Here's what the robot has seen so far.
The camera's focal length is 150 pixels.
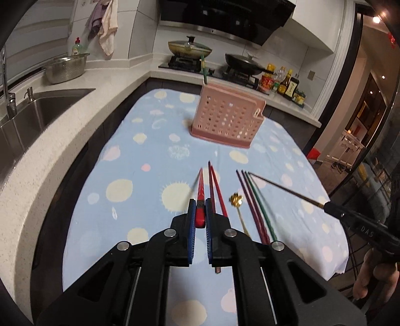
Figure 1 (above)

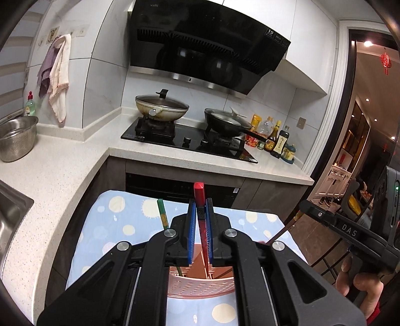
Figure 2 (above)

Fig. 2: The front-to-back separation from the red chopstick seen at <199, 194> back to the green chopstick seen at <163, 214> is 8 cm.
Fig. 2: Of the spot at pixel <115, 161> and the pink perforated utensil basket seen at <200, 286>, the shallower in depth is the pink perforated utensil basket seen at <200, 286>.
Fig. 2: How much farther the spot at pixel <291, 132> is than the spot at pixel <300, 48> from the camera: 59 cm.
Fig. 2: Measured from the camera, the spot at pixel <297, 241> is 141 cm away.
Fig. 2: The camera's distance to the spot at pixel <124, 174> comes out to 64 cm.
